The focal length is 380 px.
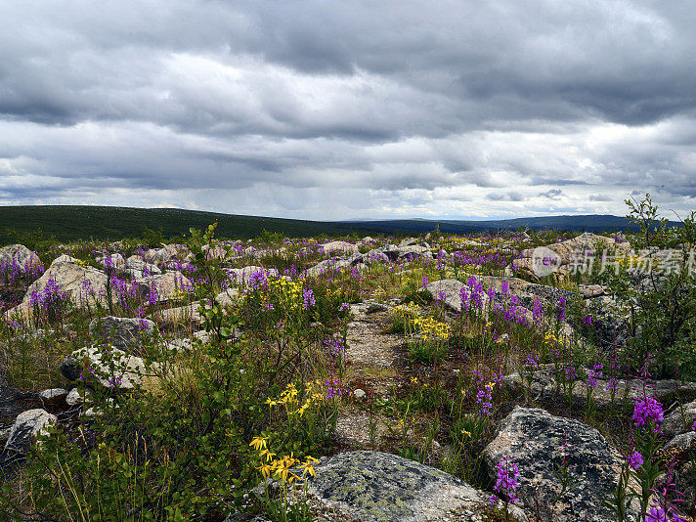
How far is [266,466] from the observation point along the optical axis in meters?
2.21

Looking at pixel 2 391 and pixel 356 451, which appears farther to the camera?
pixel 2 391

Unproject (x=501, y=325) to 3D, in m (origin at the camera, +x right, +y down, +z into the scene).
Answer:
(2.60, 1.08, 6.28)

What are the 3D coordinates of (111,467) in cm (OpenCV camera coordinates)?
(-147, 129, 239)

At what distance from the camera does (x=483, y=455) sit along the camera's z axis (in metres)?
3.27

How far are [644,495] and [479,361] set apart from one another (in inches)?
145

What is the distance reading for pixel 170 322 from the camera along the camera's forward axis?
704 cm

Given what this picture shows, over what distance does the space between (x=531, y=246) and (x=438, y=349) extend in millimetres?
11722

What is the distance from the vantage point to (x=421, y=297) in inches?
330

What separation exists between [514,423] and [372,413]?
1.49 m

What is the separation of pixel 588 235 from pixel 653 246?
11.6 m

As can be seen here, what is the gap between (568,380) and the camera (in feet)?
14.4

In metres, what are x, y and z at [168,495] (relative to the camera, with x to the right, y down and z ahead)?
(-1.23, 1.61, 2.63)

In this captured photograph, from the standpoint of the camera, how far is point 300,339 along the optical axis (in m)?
4.04

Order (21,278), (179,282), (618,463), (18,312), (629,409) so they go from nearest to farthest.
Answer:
(618,463) → (629,409) → (18,312) → (179,282) → (21,278)

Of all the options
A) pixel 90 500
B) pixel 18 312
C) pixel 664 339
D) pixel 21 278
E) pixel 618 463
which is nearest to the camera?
pixel 90 500

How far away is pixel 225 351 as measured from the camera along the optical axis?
2680 mm

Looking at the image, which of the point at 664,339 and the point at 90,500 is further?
the point at 664,339

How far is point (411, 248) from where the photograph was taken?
16.2 m

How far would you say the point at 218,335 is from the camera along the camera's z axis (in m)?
2.72

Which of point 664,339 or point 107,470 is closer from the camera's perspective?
point 107,470

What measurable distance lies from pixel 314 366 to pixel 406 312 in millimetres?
2531

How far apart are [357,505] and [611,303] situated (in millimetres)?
6380
